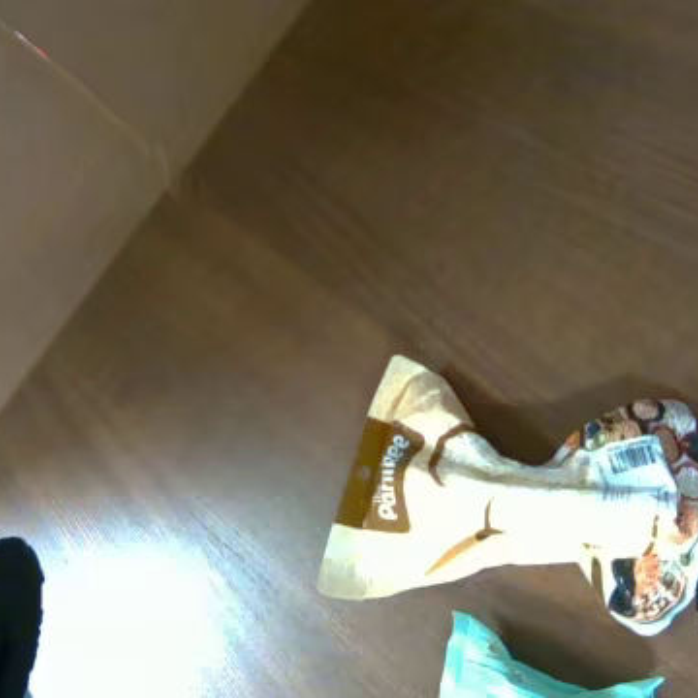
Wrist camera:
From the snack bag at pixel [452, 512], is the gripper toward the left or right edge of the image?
Left.
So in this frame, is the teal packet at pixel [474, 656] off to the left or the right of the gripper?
Right.
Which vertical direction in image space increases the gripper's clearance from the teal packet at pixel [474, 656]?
Up.
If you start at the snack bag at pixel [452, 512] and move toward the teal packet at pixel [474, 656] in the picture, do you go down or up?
Down.
